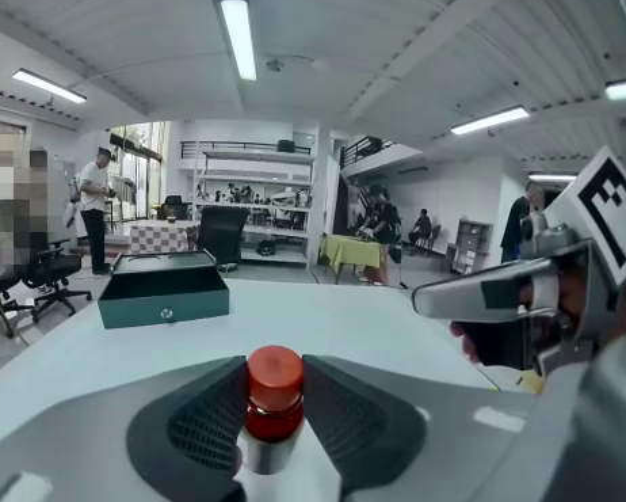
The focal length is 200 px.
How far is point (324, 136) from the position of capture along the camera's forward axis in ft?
11.49

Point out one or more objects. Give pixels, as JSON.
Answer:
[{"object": "dark green box", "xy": [164, 291]}, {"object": "small bottle", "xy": [274, 391]}]

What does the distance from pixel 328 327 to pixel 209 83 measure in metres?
3.64

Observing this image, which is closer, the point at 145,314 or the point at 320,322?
the point at 145,314

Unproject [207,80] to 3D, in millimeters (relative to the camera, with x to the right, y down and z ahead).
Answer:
(-1427, -2544, 2253)

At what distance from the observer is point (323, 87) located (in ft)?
8.68

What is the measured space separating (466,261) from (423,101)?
11.536 feet

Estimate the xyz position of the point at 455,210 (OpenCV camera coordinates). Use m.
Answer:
(3.616, -1.009, 4.741)

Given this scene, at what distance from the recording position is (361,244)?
286.8 cm

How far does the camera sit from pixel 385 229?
2.94 meters

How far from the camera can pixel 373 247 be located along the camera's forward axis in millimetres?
2902

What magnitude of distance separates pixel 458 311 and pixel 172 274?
0.51 m

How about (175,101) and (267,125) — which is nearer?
(175,101)

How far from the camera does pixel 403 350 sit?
346mm

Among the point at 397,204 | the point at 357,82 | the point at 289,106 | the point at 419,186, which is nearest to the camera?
the point at 357,82

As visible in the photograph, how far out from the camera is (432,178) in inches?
209.14

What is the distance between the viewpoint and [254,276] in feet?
9.44

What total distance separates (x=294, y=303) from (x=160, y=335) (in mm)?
298
